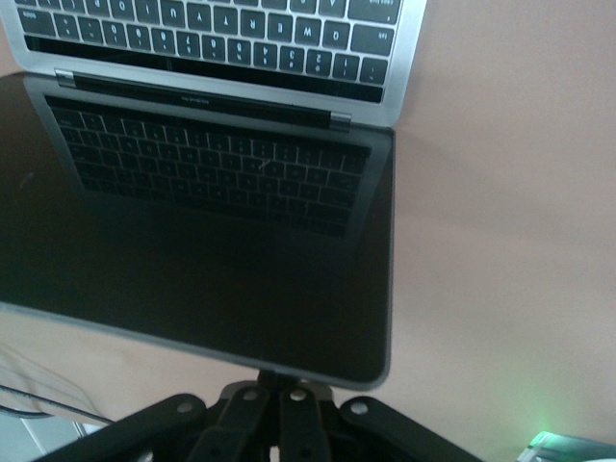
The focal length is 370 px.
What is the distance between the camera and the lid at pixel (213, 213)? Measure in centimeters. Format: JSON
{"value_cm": 17.0}
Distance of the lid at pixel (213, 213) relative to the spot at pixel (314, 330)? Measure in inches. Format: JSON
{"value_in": 3.0}
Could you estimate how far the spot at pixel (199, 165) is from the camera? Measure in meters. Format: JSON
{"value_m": 0.205}
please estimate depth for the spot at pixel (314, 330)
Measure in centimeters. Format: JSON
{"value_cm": 12.2}
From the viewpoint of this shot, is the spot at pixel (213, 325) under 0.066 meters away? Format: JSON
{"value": false}
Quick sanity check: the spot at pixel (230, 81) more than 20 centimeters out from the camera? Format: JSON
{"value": true}
